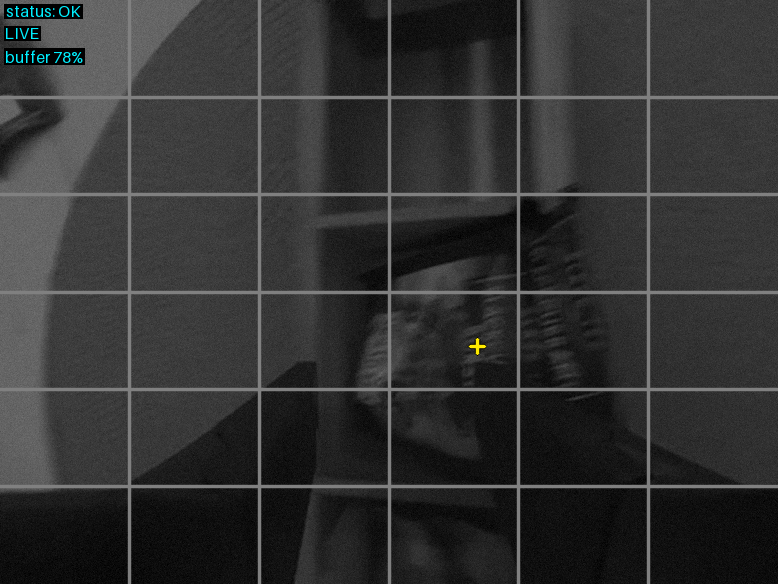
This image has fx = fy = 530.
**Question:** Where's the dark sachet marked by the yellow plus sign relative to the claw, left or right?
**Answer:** Right.

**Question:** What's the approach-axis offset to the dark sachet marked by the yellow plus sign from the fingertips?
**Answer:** ~0.030 m.

